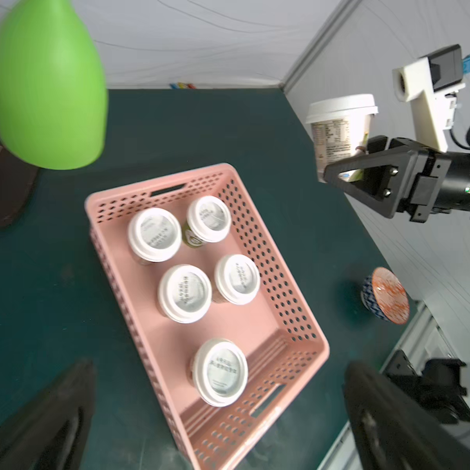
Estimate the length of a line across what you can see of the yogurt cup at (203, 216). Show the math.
True size ≈ 6.6 cm
Edge pixels: (198, 198), (210, 242)
Size in pixels = √((210 − 198)² + (242 − 198)²) = 46 px
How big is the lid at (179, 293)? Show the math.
True size ≈ 7.1 cm
Edge pixels: (158, 293), (211, 293)
Size in pixels = 211 − 158 = 53 px
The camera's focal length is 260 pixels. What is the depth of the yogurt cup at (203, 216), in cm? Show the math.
Depth = focal length × true size ÷ size in pixels = 260 × 6.6 ÷ 46 = 37.3 cm
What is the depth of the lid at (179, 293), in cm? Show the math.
Depth = focal length × true size ÷ size in pixels = 260 × 7.1 ÷ 53 = 34.8 cm
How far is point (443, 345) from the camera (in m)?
0.679
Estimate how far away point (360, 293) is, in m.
0.618
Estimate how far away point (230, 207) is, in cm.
49.3
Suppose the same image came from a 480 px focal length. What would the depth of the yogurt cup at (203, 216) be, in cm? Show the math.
Depth = focal length × true size ÷ size in pixels = 480 × 6.6 ÷ 46 = 68.9 cm
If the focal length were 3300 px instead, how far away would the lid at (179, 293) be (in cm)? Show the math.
Depth = focal length × true size ÷ size in pixels = 3300 × 7.1 ÷ 53 = 442.1 cm
